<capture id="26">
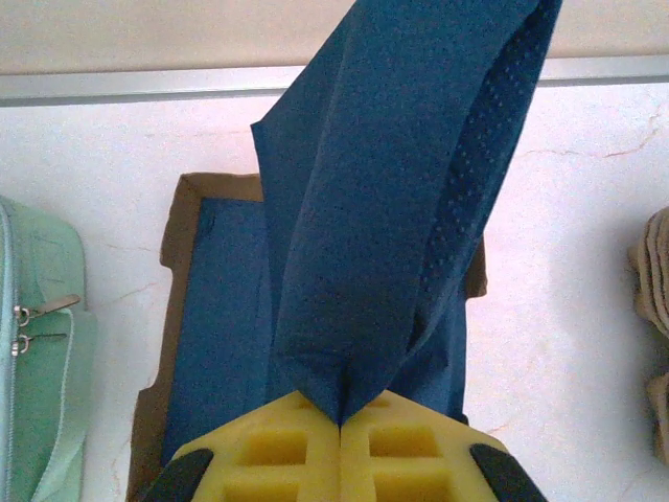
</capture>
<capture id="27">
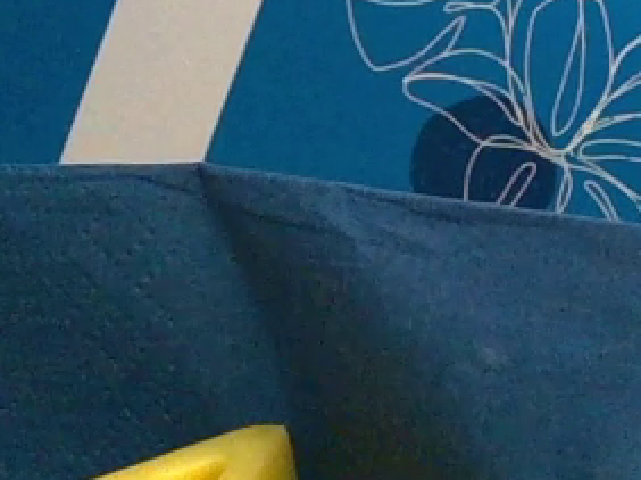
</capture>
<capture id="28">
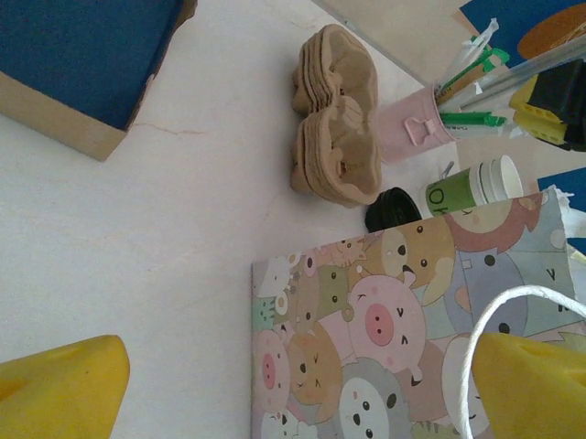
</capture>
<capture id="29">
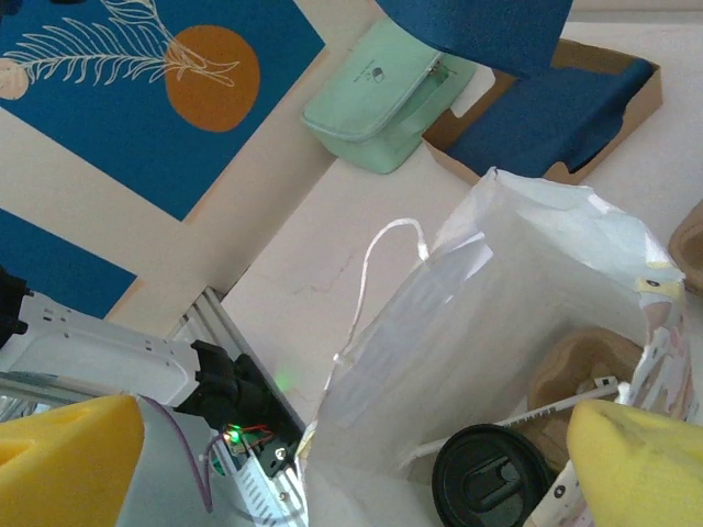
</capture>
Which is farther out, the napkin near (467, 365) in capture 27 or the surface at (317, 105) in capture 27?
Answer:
surface at (317, 105) in capture 27
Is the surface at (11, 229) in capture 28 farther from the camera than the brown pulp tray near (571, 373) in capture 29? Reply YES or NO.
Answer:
NO
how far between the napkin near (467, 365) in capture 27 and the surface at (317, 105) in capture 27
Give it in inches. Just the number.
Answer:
24.2
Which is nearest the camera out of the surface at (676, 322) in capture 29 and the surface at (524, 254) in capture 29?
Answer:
surface at (676, 322) in capture 29
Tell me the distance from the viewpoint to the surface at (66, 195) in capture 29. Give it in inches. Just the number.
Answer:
25.3
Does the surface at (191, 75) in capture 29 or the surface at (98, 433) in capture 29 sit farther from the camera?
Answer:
surface at (191, 75) in capture 29
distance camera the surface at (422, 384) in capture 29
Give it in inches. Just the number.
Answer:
12.6
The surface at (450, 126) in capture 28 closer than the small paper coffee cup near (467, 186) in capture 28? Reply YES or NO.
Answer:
YES
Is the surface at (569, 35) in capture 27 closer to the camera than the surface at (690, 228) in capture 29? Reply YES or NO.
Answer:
NO
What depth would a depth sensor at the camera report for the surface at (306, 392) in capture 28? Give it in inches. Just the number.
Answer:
10.8
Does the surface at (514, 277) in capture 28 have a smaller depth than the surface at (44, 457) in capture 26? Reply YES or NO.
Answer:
YES
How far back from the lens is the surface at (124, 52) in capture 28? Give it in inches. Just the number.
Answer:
12.4
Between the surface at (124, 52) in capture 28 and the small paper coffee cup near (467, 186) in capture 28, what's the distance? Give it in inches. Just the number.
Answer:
19.9
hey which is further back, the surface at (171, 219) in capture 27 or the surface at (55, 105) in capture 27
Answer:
surface at (55, 105) in capture 27
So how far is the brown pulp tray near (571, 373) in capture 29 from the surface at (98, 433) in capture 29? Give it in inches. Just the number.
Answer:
16.1
